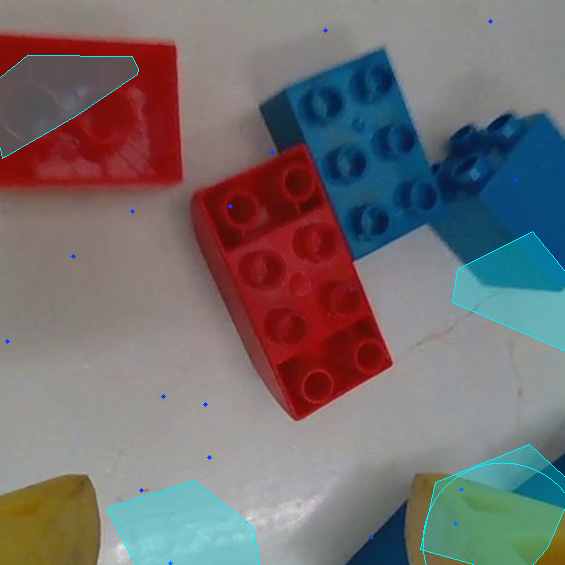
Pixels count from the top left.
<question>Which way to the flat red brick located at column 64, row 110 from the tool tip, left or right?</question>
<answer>left</answer>
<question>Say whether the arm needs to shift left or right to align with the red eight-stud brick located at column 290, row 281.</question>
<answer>right</answer>
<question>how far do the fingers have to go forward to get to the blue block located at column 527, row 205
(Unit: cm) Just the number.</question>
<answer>8.1</answer>
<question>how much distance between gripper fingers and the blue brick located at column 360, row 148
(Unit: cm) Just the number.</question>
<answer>9.3</answer>
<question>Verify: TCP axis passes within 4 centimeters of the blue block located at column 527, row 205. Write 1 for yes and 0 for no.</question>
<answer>0</answer>
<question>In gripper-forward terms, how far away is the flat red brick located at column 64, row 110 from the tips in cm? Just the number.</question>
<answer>6.2</answer>
